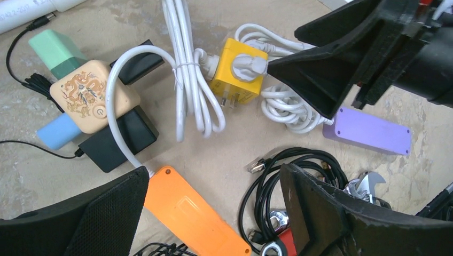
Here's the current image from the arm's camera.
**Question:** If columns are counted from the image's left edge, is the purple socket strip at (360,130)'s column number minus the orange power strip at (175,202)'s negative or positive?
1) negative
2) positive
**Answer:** 2

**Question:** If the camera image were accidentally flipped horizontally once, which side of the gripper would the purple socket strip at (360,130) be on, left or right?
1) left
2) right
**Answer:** 1

